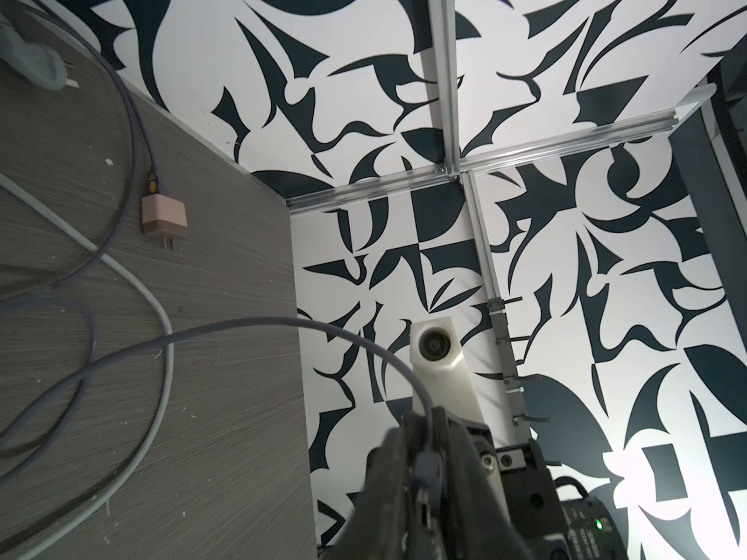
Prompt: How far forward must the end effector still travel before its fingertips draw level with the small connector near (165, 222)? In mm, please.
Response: 306

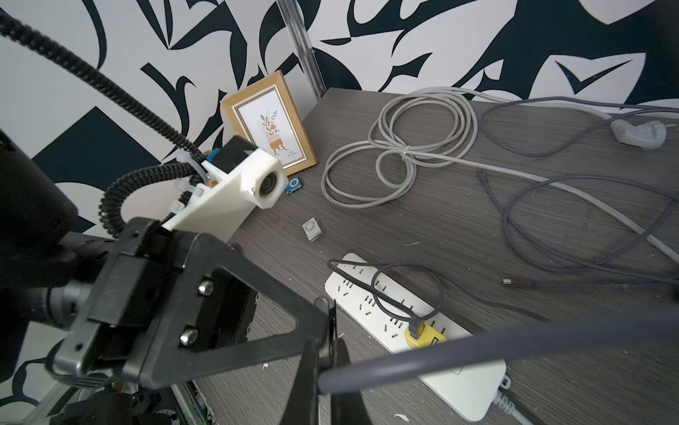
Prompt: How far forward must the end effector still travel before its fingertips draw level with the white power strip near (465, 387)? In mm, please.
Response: 88

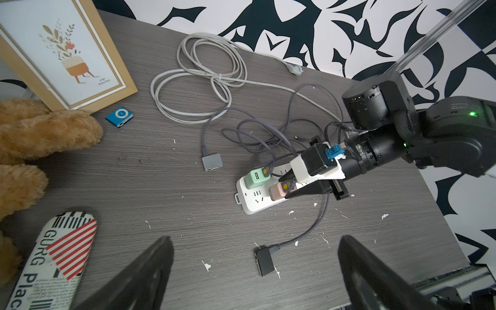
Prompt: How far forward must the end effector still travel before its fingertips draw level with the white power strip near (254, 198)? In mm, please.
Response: 211

